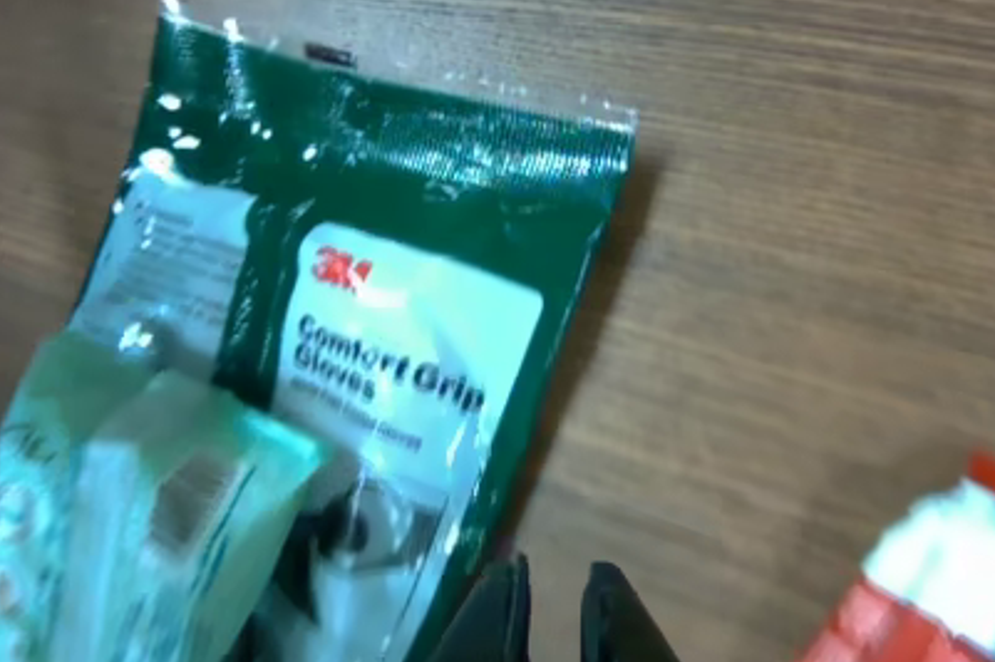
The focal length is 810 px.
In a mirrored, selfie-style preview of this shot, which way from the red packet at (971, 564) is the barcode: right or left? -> right
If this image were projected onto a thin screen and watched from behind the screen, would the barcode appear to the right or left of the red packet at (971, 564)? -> right
